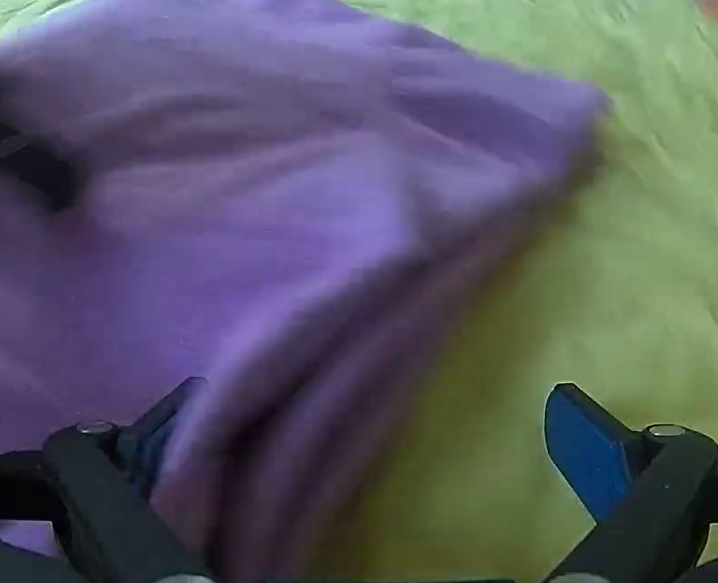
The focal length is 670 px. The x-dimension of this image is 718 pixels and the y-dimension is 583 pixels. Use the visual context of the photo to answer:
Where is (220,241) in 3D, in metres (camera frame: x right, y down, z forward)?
(-0.039, -0.014, 0.185)

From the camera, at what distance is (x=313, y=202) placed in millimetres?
197

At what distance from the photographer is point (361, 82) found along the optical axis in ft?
0.832

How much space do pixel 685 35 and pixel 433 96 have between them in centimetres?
32.7

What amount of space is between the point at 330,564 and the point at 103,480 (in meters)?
0.074

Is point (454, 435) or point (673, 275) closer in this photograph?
point (454, 435)

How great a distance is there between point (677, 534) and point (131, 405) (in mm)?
125

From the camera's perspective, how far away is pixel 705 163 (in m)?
0.297

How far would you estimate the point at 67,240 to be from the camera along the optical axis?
7.09 inches

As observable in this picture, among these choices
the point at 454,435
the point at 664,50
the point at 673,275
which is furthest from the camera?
the point at 664,50

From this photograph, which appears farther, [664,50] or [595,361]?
[664,50]

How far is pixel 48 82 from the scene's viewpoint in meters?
0.219

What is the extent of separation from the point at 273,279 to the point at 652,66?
32.6 centimetres

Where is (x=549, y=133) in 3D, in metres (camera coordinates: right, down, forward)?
(0.074, -0.061, 0.249)

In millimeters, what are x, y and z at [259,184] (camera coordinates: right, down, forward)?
(-31, -33, 202)

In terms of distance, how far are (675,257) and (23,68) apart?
0.256 metres

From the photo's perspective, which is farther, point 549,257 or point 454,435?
point 549,257

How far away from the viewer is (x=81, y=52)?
233 millimetres

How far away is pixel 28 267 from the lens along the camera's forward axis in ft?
0.567

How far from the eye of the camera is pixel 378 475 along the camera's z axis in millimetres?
157

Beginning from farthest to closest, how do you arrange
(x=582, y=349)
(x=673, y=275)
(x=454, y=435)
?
(x=673, y=275), (x=582, y=349), (x=454, y=435)

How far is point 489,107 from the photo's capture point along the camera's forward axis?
0.250 metres
